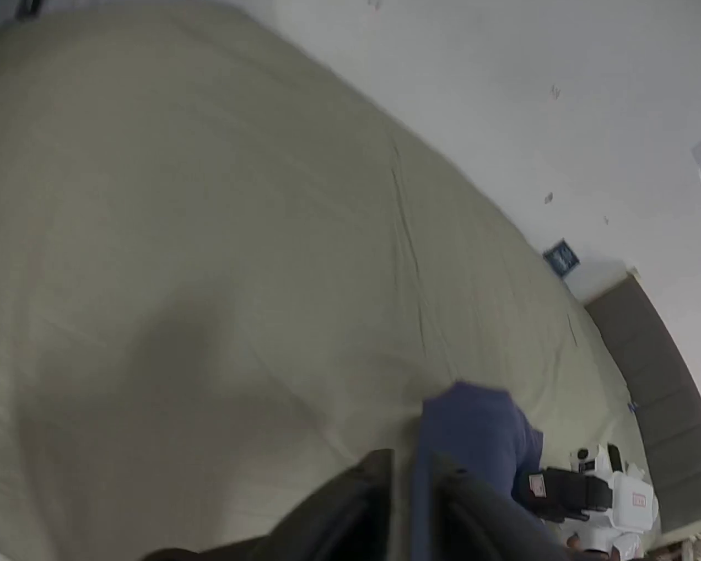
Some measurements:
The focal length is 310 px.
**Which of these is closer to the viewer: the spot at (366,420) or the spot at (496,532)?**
the spot at (496,532)

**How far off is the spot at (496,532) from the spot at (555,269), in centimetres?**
150.5 cm

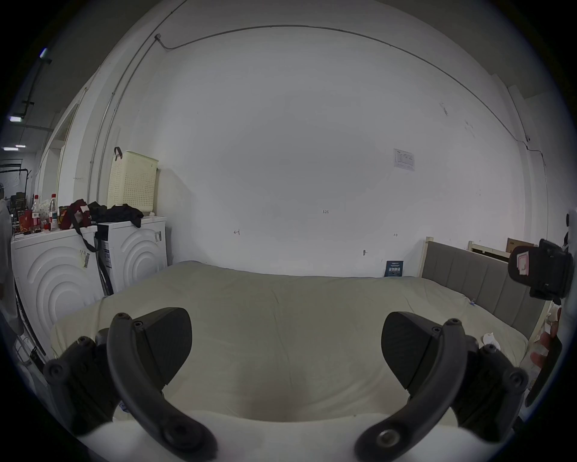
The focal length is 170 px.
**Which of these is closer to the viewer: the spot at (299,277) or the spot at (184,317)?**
the spot at (184,317)

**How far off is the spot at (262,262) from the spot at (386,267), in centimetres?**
100.6 cm

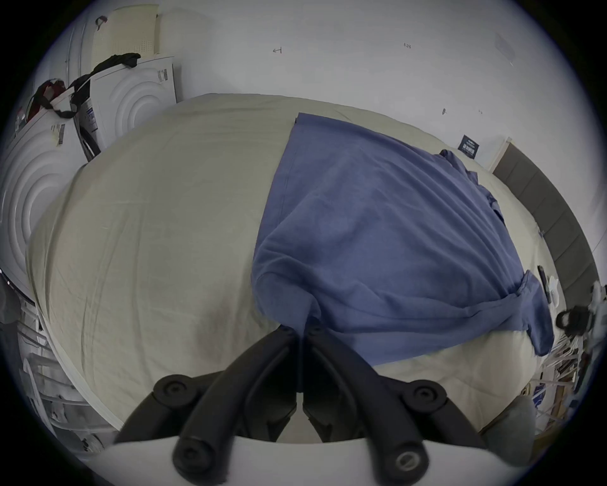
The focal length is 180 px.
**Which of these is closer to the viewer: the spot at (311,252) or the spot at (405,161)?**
the spot at (311,252)

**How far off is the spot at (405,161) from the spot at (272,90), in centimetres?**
88.4 cm

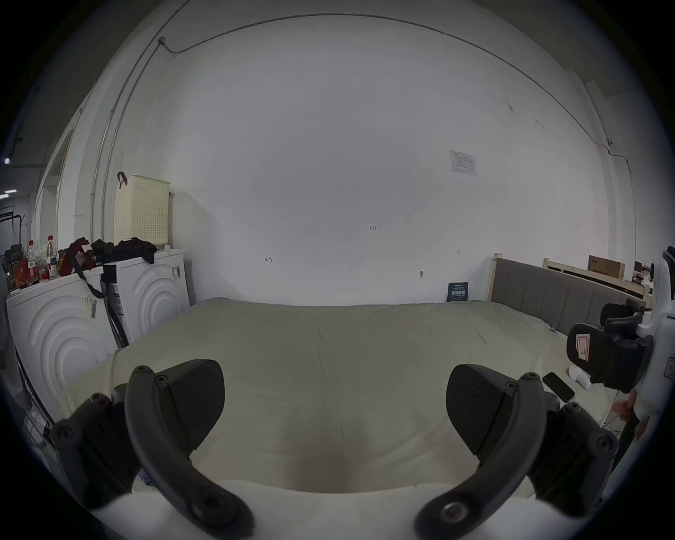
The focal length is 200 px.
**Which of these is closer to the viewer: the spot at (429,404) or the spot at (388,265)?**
the spot at (429,404)

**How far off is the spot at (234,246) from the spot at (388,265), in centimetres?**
99.6 cm

